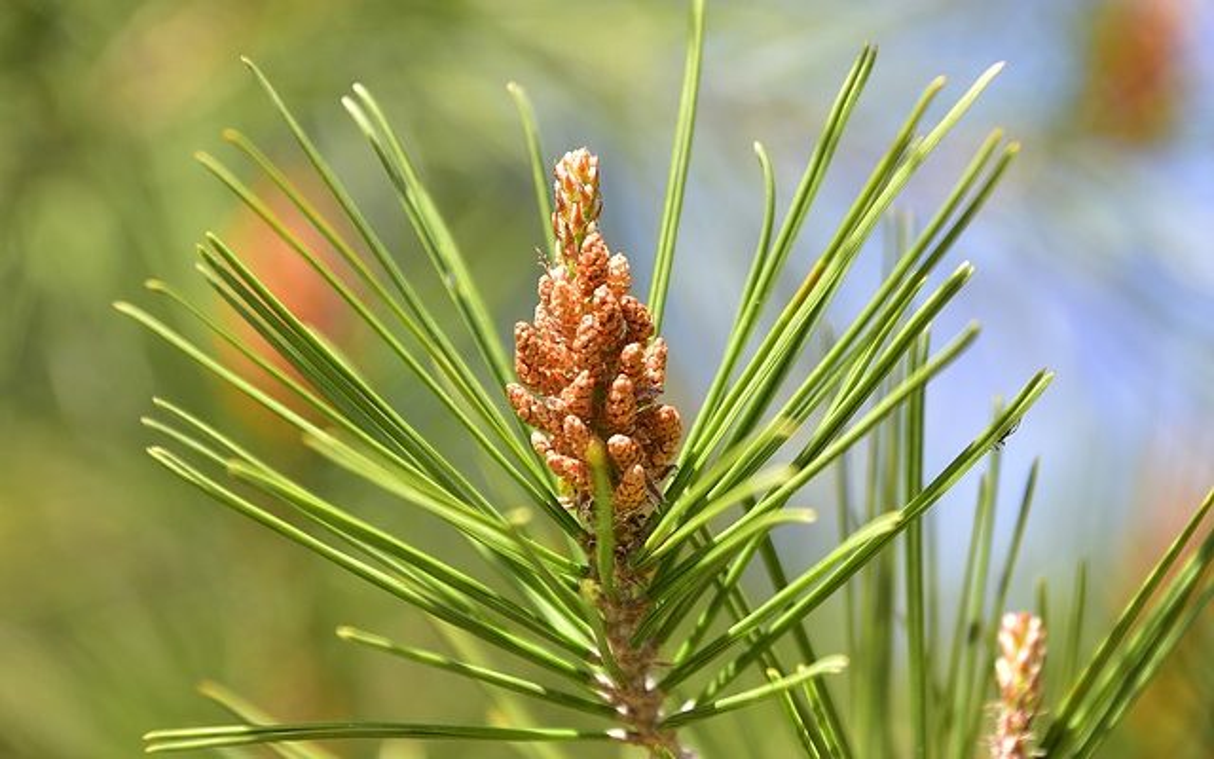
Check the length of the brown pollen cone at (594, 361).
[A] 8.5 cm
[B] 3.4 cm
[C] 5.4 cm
[C] 5.4 cm

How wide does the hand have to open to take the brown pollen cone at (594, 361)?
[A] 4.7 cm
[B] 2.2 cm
[B] 2.2 cm

